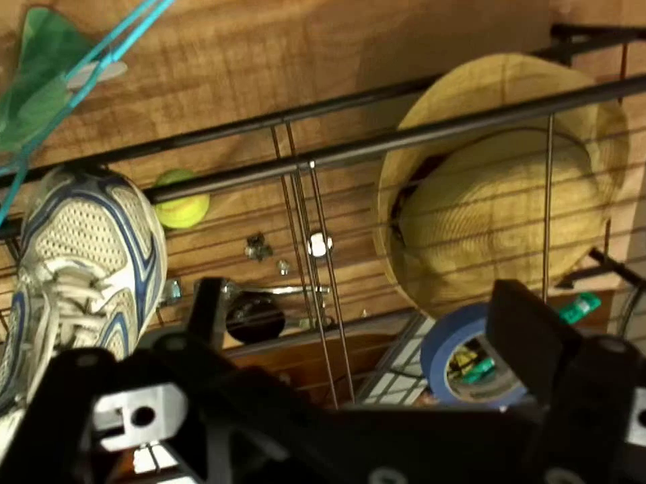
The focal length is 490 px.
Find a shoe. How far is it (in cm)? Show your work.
Pixel: (94, 257)
Edge pixels: (16, 287), (153, 313)
Size in the image = √((153 - 16)² + (313 - 287)²) = 139 px
Actual size ≈ 9.8 cm
Depth = focal length · actual size / size in the image = 490 · 9.8 / 139 = 34.5 cm
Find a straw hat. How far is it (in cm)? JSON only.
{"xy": [459, 239], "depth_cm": 50.0}
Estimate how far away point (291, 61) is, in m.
0.64
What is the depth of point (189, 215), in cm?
51.5
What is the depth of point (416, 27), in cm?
63.3
